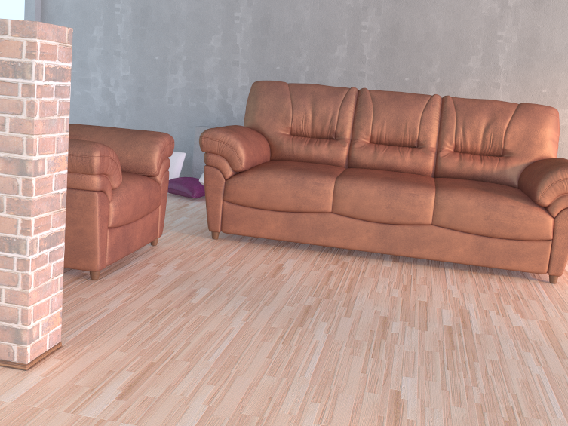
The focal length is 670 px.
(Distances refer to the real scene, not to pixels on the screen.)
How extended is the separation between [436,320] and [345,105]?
194 cm

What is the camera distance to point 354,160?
429 centimetres

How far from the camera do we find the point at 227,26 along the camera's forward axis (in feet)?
18.0

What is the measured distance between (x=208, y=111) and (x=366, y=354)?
3589 mm

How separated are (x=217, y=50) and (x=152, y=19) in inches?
24.5

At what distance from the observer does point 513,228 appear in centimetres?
357

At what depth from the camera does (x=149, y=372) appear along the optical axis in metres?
2.17

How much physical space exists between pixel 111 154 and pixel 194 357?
1.08 metres

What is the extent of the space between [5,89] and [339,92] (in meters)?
2.81

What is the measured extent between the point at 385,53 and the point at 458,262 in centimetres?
220

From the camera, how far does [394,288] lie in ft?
10.8

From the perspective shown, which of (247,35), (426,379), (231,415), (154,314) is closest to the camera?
(231,415)

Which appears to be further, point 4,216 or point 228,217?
point 228,217

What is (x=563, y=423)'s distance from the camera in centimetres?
205

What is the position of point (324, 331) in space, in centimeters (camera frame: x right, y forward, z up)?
(16, 264, -46)

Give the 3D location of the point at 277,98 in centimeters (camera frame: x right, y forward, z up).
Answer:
(-4, 448, 77)

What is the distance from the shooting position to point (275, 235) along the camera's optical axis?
3.87m

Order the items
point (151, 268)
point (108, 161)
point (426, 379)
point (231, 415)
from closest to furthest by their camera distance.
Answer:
point (231, 415)
point (426, 379)
point (108, 161)
point (151, 268)

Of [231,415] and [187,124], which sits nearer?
[231,415]

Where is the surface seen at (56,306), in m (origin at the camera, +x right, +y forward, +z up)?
(-0.75, 2.24, -0.31)

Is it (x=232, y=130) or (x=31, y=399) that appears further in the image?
(x=232, y=130)

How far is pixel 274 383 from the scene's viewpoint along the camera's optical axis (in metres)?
2.16

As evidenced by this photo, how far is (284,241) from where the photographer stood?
160 inches
